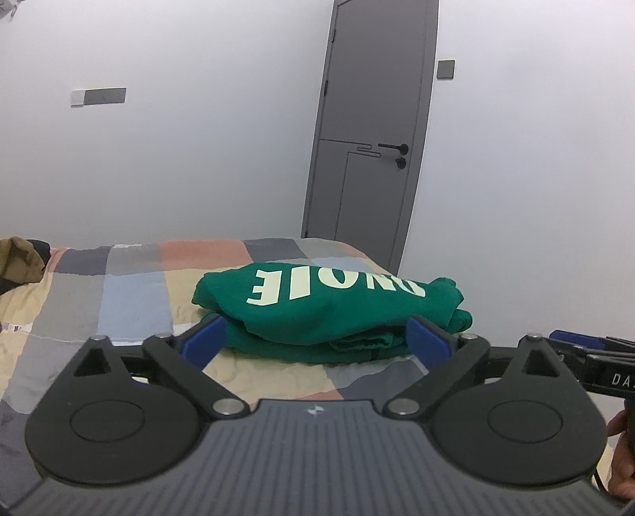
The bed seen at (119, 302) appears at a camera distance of 0.6 m.
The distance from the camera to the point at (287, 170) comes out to 2.0 m.
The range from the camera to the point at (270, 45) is 1.6 m.
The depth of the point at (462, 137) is 1.1 m.
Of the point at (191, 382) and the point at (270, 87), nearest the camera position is the point at (191, 382).
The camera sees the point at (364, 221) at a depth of 1.7 m.
